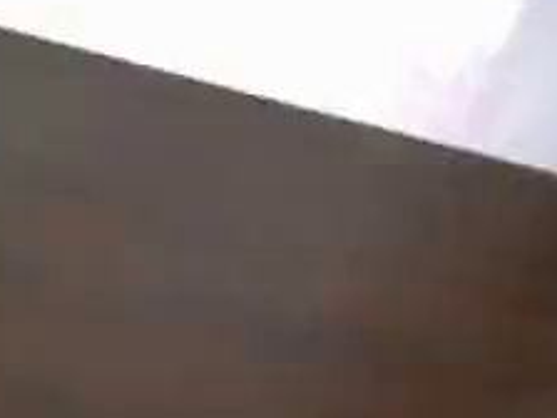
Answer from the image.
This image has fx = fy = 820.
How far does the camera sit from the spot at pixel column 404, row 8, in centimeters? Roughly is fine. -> 52
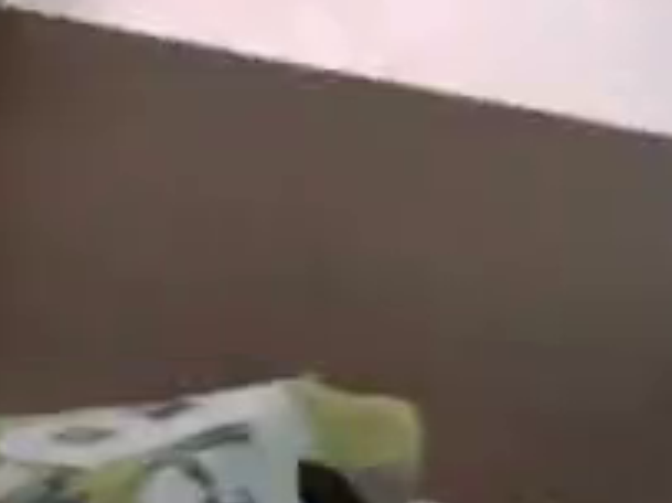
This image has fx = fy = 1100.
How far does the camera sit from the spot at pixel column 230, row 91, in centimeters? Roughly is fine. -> 59
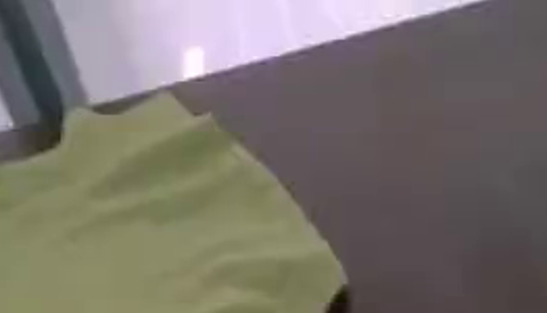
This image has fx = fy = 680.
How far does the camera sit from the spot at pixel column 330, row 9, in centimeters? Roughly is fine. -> 71
